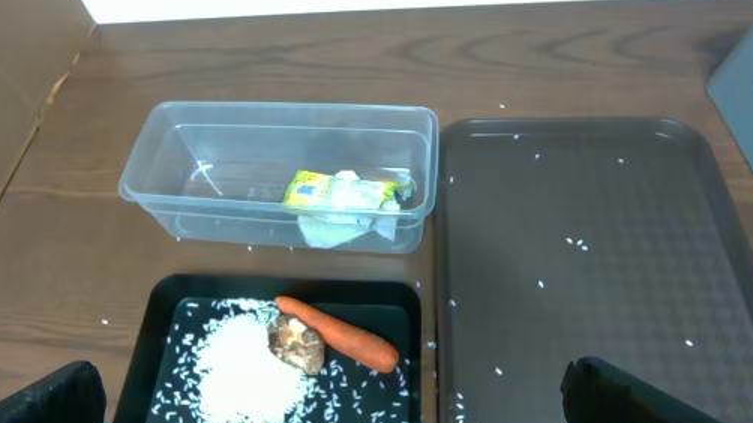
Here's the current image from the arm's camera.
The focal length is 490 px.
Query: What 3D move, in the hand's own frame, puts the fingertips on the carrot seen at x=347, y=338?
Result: right: 0.5in, down: 9.3in, forward: 11.3in
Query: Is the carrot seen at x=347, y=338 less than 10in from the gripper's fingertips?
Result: no
